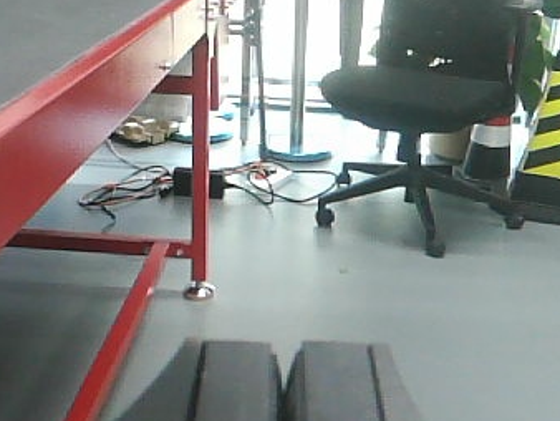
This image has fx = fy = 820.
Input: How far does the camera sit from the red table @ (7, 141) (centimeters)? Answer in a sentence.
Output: Seen from the camera, the red table @ (7, 141) lies at a depth of 67.9 cm.
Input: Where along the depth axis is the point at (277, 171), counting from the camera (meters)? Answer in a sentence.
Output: Looking through the camera, the point at (277, 171) is about 2.958 m away.
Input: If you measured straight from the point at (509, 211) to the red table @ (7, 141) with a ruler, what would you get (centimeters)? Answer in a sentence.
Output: In the real scene, the point at (509, 211) and the red table @ (7, 141) are separated by 212.2 cm, point to point.
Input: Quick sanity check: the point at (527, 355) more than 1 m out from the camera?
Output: Yes.
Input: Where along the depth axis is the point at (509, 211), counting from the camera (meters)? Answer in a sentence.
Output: Seen from the camera, the point at (509, 211) lies at a depth of 2.576 m.
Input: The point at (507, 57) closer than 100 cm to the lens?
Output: No.
